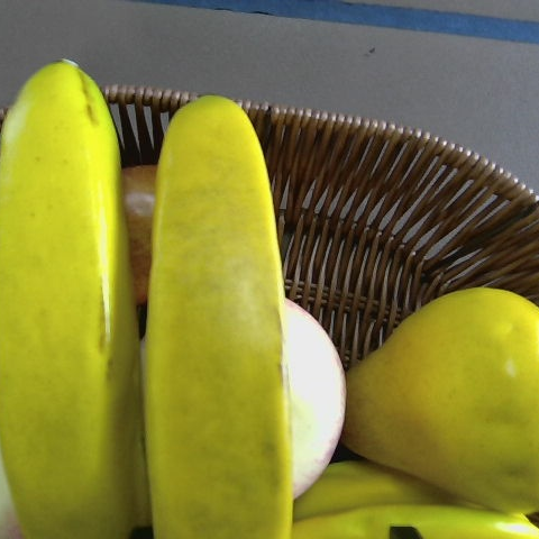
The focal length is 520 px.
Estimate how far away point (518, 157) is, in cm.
23.7
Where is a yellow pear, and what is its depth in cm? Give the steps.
Pixel: (466, 403)
Edge pixels: (460, 495), (475, 289)
Apparent size = sqrt((475 - 460)^2 + (495 - 289)^2) = 207 px
Actual size ≈ 7.0 cm
Distance = focal length * actual size / apparent size = 520 * 7.0 / 207 = 17.6 cm
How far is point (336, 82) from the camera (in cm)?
24.0
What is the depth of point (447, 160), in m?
0.20
